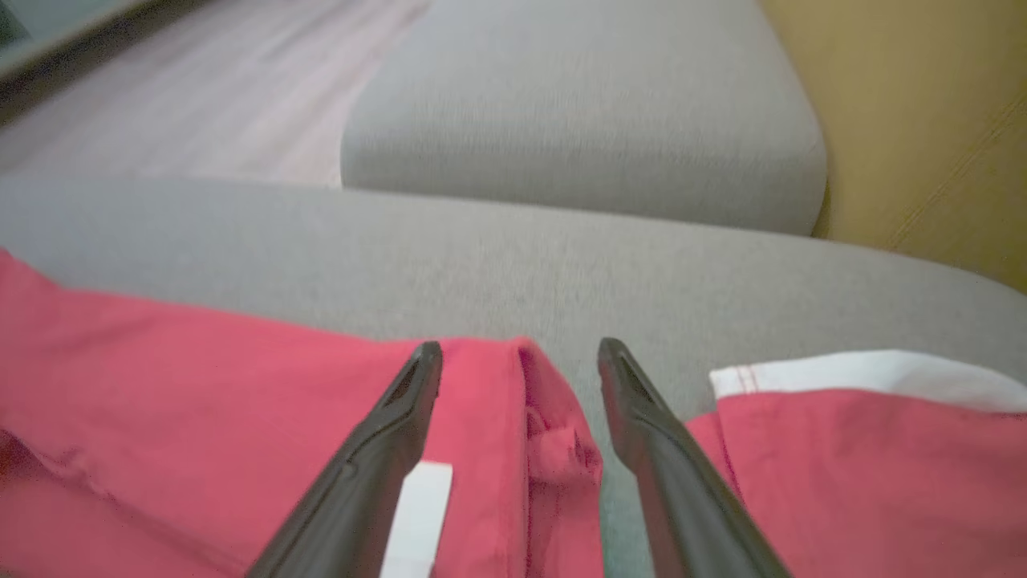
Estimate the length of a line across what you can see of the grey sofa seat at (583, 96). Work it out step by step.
Real size ~ 50.6 cm
Endpoints: (377, 74), (815, 121)
Apparent size = sqrt((815 - 377)**2 + (121 - 74)**2) = 441 px
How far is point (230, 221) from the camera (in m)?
0.304
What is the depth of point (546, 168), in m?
0.413
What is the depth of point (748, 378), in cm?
17.0
